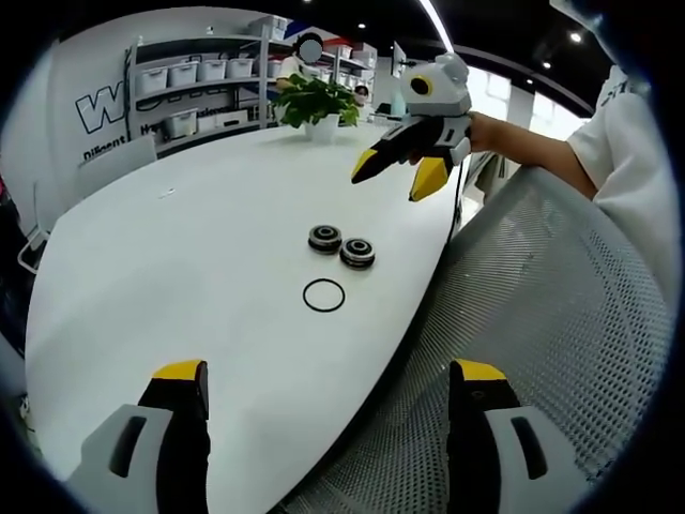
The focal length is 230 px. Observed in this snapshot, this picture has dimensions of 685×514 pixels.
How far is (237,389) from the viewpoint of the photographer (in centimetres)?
14.6

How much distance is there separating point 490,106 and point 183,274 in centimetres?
614.0

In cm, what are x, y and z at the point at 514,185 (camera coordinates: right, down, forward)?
(25.2, -10.7, 23.6)

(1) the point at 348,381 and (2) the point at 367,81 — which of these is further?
(2) the point at 367,81

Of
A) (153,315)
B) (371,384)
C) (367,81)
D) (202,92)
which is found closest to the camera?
(371,384)

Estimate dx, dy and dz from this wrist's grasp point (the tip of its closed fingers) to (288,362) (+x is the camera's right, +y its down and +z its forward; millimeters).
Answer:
(-44, 25, 56)

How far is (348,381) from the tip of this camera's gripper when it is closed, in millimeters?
60

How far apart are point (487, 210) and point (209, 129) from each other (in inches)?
103.88

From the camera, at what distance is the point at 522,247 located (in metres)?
0.169

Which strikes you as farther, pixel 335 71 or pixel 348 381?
pixel 335 71

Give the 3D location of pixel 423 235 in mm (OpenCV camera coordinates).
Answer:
(136, -41, 339)

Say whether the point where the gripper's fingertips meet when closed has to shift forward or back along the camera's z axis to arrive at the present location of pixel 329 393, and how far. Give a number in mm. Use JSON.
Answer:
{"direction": "forward", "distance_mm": 38}

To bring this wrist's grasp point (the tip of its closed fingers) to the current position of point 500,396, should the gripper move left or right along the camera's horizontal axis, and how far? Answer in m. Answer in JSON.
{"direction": "right", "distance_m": 0.062}

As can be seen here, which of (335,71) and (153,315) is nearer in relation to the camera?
(153,315)

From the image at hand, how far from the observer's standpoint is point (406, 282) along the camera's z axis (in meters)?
0.255

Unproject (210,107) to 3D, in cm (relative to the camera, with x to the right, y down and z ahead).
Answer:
(-155.1, -187.5, 196.8)

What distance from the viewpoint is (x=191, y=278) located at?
229 millimetres

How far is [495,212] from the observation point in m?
0.259

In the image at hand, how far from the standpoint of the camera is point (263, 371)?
0.162 meters

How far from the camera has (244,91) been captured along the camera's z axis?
211.5 cm

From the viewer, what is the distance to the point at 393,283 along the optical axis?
252 mm

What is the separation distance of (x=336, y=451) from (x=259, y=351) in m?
0.105

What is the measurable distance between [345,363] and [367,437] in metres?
0.067

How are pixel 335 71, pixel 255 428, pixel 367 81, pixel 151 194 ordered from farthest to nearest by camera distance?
1. pixel 367 81
2. pixel 335 71
3. pixel 151 194
4. pixel 255 428

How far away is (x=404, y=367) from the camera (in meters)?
0.187

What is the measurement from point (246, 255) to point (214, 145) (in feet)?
3.004

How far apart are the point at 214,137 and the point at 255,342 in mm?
2859
